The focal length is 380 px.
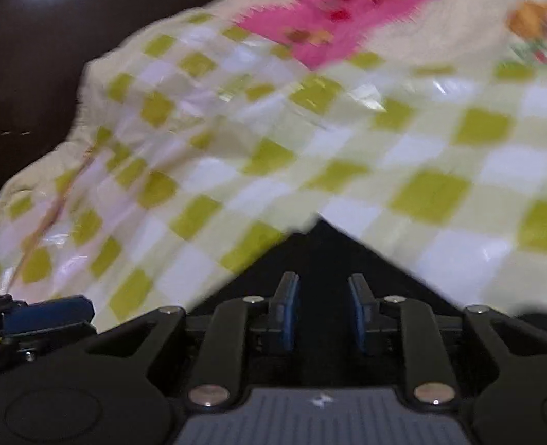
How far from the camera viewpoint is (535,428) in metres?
0.043

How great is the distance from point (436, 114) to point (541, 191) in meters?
0.171

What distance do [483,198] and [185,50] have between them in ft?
1.954

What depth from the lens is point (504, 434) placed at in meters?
0.044

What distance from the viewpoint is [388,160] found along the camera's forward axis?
1.190 feet

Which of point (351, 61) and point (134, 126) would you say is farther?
point (134, 126)

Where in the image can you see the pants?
(327, 253)

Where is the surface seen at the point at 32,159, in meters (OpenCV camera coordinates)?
(-0.558, -0.128, 0.749)

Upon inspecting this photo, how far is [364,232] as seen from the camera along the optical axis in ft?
0.992

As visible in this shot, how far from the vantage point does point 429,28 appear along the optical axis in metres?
0.586

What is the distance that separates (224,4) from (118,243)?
57.9cm

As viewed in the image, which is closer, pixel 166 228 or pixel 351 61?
pixel 166 228

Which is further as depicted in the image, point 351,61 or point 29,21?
point 29,21

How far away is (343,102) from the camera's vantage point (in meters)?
0.454

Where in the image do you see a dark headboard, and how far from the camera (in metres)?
[69,26], 0.736 metres

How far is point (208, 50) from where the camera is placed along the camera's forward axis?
0.662 metres

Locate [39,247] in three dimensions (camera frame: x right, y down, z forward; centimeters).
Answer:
(-38.0, 4.8, 54.1)

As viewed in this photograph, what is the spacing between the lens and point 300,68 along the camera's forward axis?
624 mm

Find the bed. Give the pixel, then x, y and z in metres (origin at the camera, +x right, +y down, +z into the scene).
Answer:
[481,134], at (0.201, -0.083, 0.328)

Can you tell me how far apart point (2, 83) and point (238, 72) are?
1.898ft
